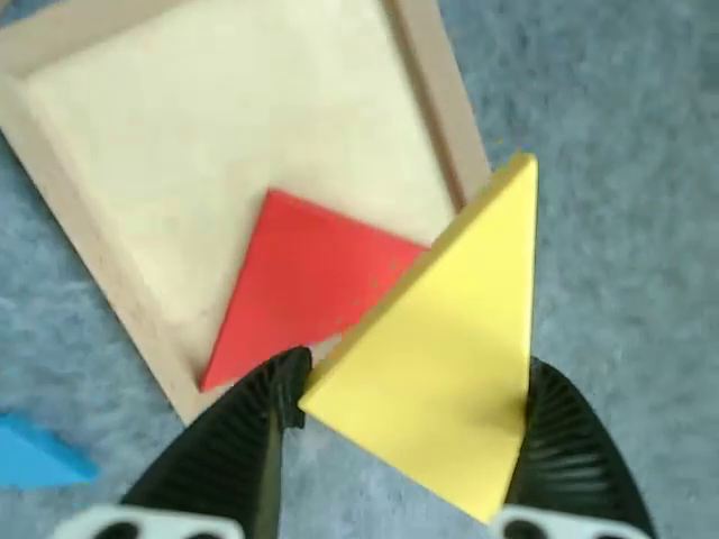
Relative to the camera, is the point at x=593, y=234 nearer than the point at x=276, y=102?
No
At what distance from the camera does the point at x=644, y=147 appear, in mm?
The distance from the camera to the point at x=644, y=147 comes out to 168 mm.
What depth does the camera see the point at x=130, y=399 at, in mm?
In camera coordinates, the point at x=130, y=399 has a depth of 168 mm.
